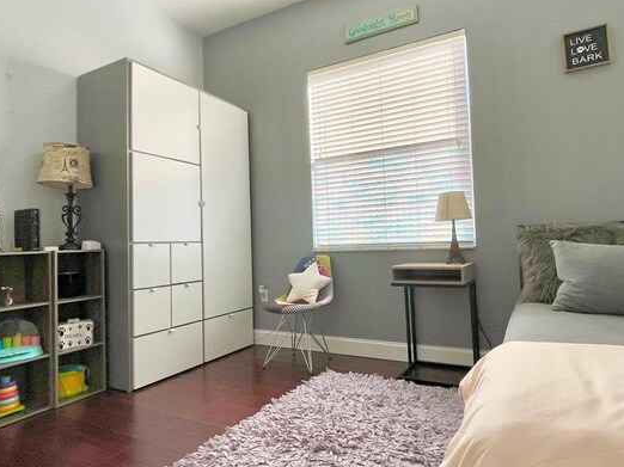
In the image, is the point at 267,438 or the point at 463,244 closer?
the point at 267,438

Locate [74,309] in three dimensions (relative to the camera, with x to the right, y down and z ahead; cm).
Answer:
(-168, 54, 285)

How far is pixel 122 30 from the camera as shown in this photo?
3336mm

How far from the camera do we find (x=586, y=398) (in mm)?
756

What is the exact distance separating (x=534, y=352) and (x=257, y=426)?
144 centimetres

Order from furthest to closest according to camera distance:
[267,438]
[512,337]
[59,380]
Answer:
1. [59,380]
2. [267,438]
3. [512,337]

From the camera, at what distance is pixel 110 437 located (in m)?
2.04

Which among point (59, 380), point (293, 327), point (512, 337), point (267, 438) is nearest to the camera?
point (512, 337)

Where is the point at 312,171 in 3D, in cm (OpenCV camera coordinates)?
(1, -56, 345)

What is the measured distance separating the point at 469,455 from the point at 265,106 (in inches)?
137

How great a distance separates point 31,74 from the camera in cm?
272

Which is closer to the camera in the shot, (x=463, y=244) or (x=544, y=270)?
(x=544, y=270)

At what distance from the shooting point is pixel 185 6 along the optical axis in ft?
11.8

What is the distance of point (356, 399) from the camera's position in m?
2.25

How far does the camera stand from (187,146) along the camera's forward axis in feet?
10.2

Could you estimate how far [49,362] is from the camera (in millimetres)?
2459

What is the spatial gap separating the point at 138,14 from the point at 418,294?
344 cm

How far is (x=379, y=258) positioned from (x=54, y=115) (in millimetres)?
2636

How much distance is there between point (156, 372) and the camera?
2.80 m

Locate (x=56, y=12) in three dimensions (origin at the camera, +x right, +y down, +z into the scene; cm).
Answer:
(-188, -164, 288)

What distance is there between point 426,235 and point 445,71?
127cm

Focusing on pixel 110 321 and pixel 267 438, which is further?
pixel 110 321

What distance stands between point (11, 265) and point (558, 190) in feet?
11.7
